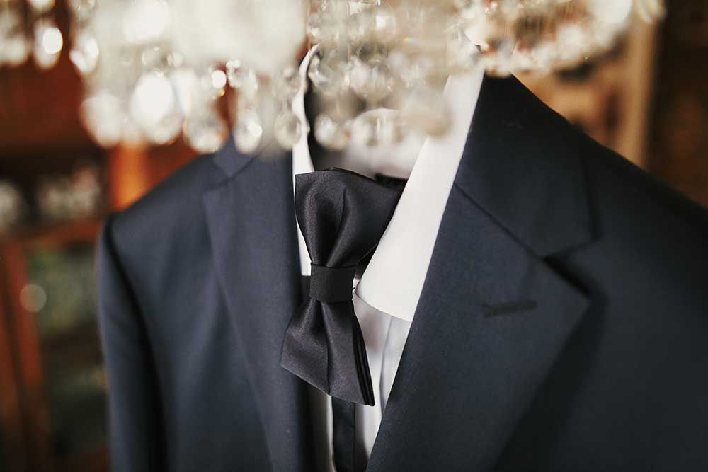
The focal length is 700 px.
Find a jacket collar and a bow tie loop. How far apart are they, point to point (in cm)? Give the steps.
Jacket collar: at (526, 169), depth ≈ 33.9 cm
Bow tie loop: at (331, 283), depth ≈ 34.6 cm
Gap in the image plane ≈ 11.0 cm
Depth gap = 34.6 - 33.9 = 0.7 cm
Total distance = √(gap in the image plane² + depth gap²) = √(11.0² + 0.7²) = 11.0 cm
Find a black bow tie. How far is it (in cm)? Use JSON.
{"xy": [335, 260], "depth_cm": 34.5}
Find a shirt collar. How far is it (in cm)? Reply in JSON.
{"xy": [413, 205], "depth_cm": 34.9}
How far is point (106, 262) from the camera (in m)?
0.425
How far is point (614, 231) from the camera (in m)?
0.335
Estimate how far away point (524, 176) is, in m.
0.338
